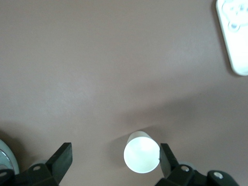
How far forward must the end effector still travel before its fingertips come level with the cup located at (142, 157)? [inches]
5.6 inches

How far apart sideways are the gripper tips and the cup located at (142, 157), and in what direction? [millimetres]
Right 45 millimetres

